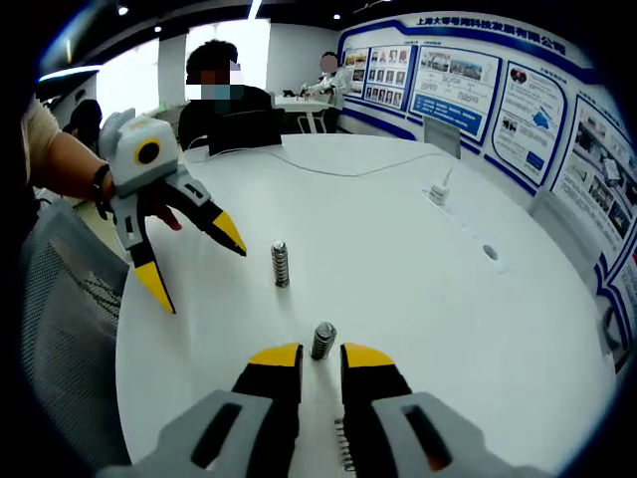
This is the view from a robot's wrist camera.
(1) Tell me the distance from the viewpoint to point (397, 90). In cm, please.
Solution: 218.3 cm
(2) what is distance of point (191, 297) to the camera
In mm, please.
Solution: 197 mm
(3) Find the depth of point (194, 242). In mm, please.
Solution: 259 mm
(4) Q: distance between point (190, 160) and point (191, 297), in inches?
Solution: 19.1 in
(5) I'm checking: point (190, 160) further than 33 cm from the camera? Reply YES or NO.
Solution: YES
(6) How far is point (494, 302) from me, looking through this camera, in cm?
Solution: 22.6 cm
